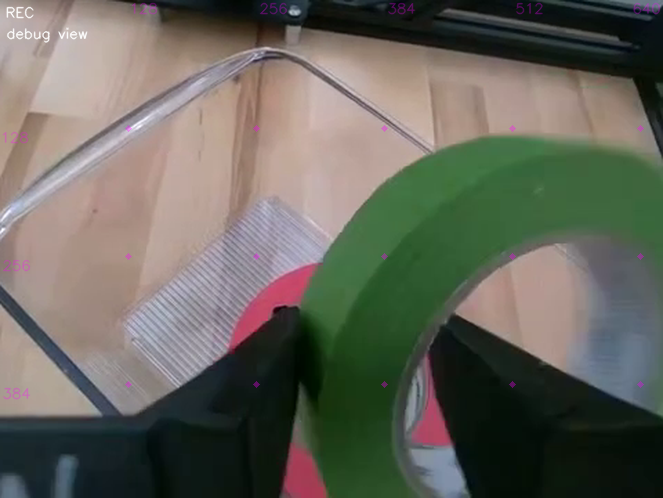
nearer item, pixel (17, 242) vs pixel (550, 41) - pixel (17, 242)
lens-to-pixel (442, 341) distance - 9.4 centimeters
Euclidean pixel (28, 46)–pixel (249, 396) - 35.9 centimeters
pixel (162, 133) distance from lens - 29.7 centimeters
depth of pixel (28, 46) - 31.1 centimeters
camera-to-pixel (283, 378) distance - 8.2 centimeters
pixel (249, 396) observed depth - 6.4 centimeters
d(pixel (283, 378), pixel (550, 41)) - 40.7 centimeters
